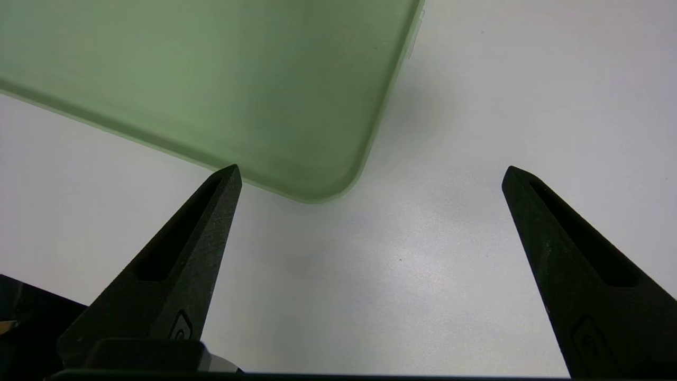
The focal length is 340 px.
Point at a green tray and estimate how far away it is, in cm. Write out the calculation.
Position in the image: (238, 79)
Edges: (27, 101), (386, 101)
Apparent size = 386 - 27 = 359 px
Physical size ~ 25.3 cm
Depth = focal length * physical size / apparent size = 340 * 25.3 / 359 = 24.0 cm
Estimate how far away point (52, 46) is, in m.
0.23
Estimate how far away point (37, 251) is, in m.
0.26
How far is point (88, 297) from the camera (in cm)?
26.7
